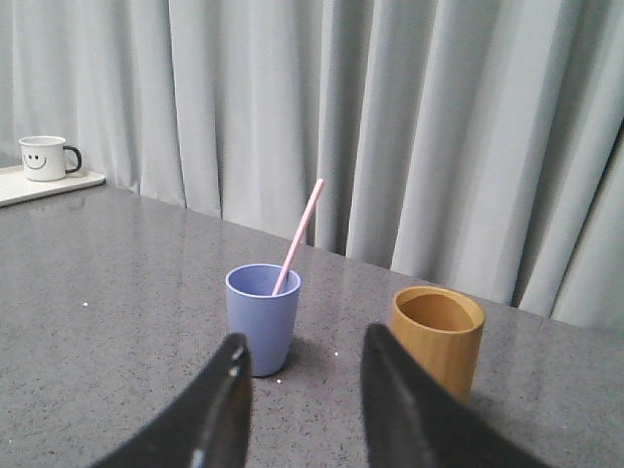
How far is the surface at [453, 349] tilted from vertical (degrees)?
~3 deg
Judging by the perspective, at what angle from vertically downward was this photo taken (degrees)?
~69 deg
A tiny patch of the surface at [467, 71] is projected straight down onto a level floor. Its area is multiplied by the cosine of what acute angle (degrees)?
~90 deg
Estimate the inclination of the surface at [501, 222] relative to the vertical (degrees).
~2 deg
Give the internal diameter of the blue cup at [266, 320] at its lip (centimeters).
~7.4cm
